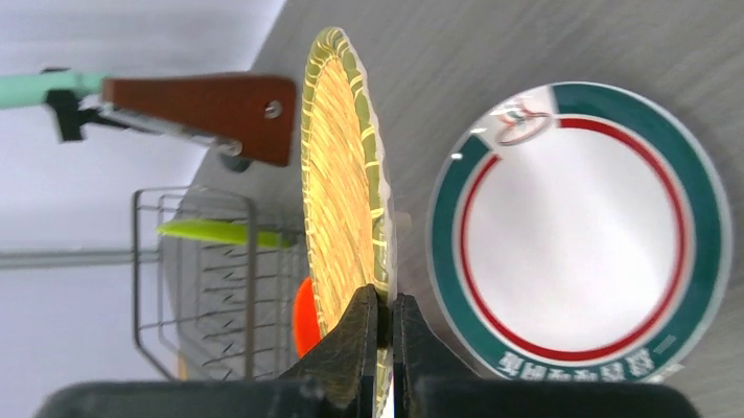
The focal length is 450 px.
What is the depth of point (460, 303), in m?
0.350
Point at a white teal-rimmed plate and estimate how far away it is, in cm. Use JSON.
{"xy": [580, 223], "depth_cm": 29.3}
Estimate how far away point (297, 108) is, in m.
0.557
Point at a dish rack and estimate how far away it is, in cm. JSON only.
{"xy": [213, 288], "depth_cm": 76.8}
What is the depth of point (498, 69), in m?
0.347
